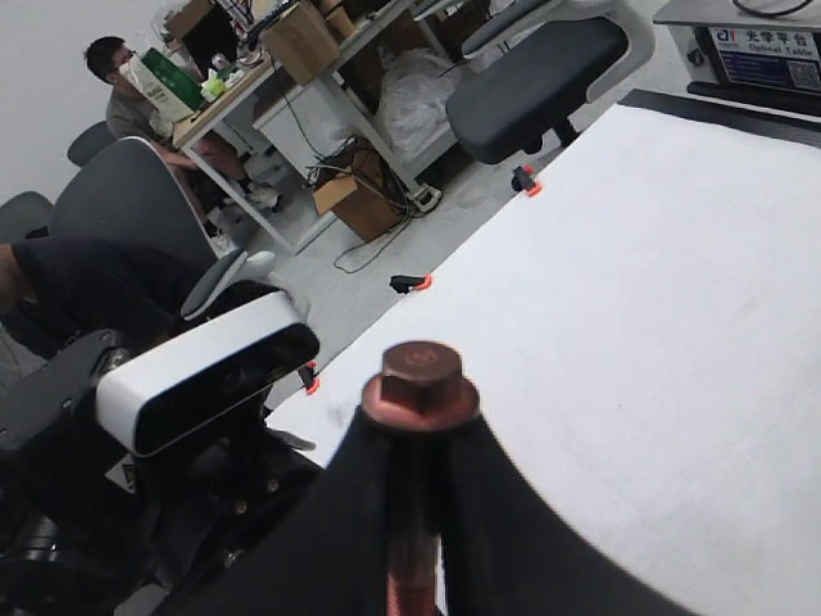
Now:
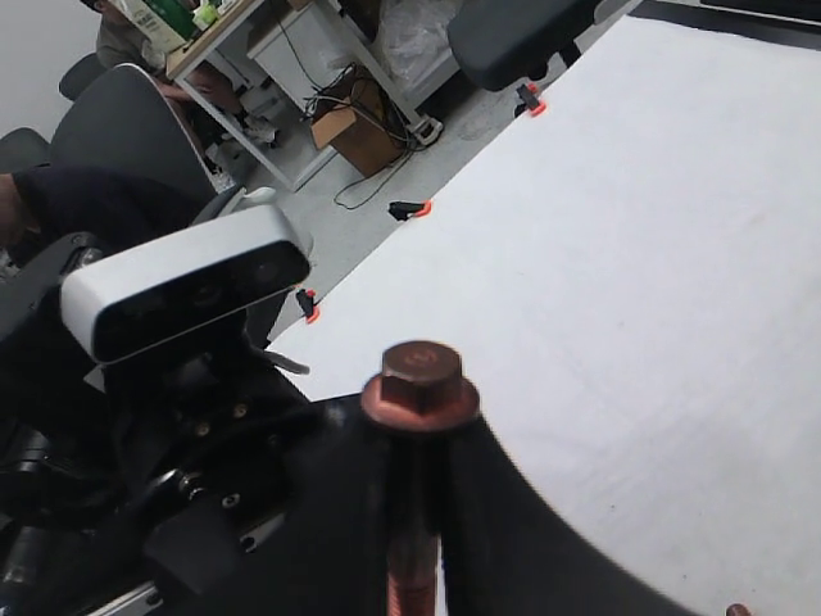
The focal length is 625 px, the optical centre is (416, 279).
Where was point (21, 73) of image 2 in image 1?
[30, 139]
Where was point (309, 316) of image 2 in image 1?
[309, 387]
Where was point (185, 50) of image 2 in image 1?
[192, 120]
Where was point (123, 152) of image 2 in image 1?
[129, 219]
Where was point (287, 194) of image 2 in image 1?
[288, 257]
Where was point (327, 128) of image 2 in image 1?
[329, 196]
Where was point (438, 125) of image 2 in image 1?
[436, 192]
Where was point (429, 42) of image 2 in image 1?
[428, 116]
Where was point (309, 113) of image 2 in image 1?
[311, 181]
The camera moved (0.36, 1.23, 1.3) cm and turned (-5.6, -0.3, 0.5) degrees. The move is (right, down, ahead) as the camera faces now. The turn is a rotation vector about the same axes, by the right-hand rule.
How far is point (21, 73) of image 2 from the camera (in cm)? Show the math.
Same point in image 1: (30, 139)
Lens distortion: small
Corrected for the turn = (30, 139) rotated by (5.6, 0.3, -0.5) degrees = (23, 77)
Shift in y = 77 - 73 = 4 px, too small to triangulate
Depth by eye ≈ 320.8 cm
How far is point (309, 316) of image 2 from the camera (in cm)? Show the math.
Same point in image 1: (309, 387)
Lens distortion: small
Corrected for the turn = (309, 387) rotated by (5.6, 0.3, -0.5) degrees = (314, 326)
Shift in y = 326 - 316 = 10 px
Pixels from centre = 326 - 279 = 47 px
Depth = (focal length · move down - pixels from centre · move ahead) / shift = (625 · 1.23 - 47 · 1.3) / 10 = (768.75 - 61.1) / 10 = 707.65 / 10 = 70.8 cm
